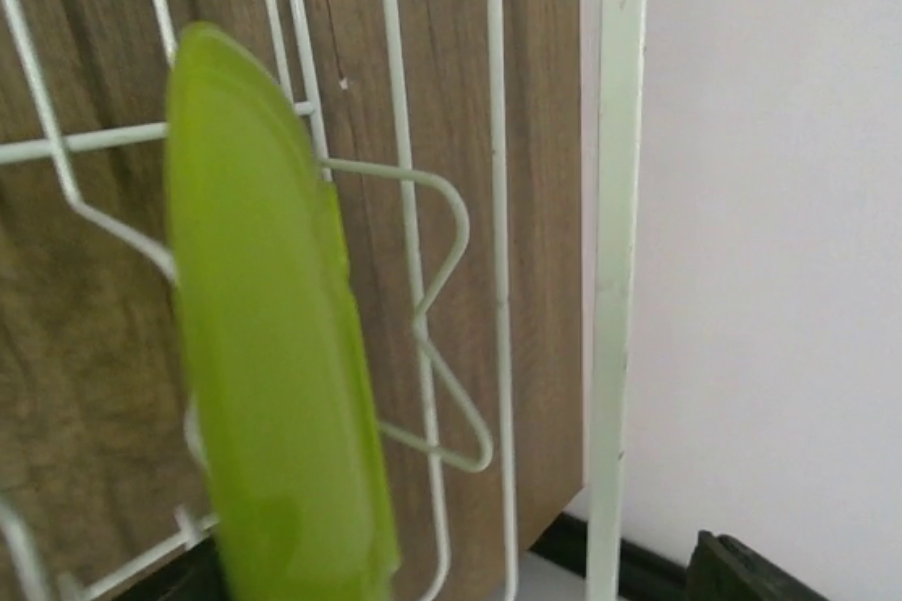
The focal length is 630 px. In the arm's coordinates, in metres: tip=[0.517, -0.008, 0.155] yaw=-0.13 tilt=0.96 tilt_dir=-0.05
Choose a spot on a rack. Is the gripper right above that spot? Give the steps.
Rack: at (622, 18)
Spot straight below the gripper: (65, 365)
Offset right in the picture ≈ 0.080 m
Offset up in the picture ≈ 0.082 m
Picture right, in the arm's axes = (cos(yaw), sin(yaw)) = (cos(-0.13), sin(-0.13)) = (0.992, -0.130)
Picture up, in the arm's axes = (-sin(yaw), cos(yaw)) = (0.130, 0.992)
Move = offset right × picture right + offset up × picture up = 0.080 × (0.992, -0.130) + 0.082 × (0.130, 0.992) = (0.090, 0.071) m
New position = tip + move = (0.517, -0.008) + (0.090, 0.071) = (0.607, 0.063) m
Length of the move = √(0.090² + 0.071²) = 0.115 m
Lined up (within 0.02 m)? 0.115 ≥ 0.02, so no
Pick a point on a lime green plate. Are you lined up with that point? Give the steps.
Lime green plate: at (274, 358)
Spot straight below the gripper: (65, 365)
Offset right in the picture ≈ -0.016 m (as if seen from straight overhead; perspective puts the point's pixel right of the landing spot)
Offset up in the picture ≈ 0.035 m
Picture right, in the arm's axes = (cos(yaw), sin(yaw)) = (cos(-0.13), sin(-0.13)) = (0.992, -0.130)
Picture up, in the arm's axes = (-sin(yaw), cos(yaw)) = (0.130, 0.992)
Move = offset right × picture right + offset up × picture up = -0.016 × (0.992, -0.130) + 0.035 × (0.130, 0.992) = (-0.011, 0.037) m
New position = tip + move = (0.517, -0.008) + (-0.011, 0.037) = (0.506, 0.029) m
Length of the move = √((-0.011)² + 0.037²) = 0.039 m
Lined up (within 0.02 m)? 0.039 ≥ 0.02, so no
